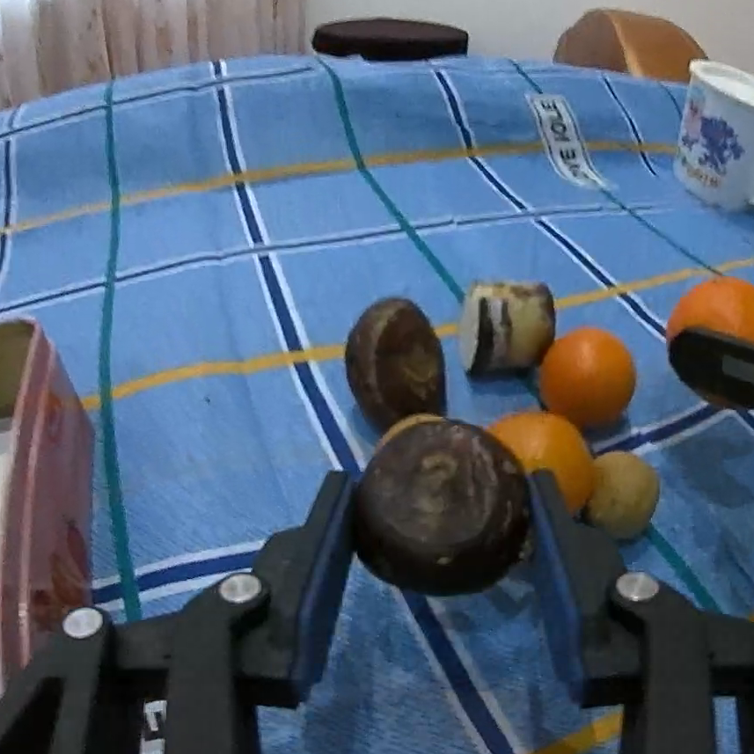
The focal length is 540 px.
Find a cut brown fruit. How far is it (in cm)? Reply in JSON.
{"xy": [508, 325], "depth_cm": 18.8}
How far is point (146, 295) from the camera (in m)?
0.22
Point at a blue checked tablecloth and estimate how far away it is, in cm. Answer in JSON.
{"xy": [245, 242], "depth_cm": 25.6}
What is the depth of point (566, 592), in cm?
7.8
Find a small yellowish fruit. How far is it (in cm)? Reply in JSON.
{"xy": [623, 493], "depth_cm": 14.6}
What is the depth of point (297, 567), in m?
0.08
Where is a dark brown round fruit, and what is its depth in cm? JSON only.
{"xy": [442, 515], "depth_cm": 10.4}
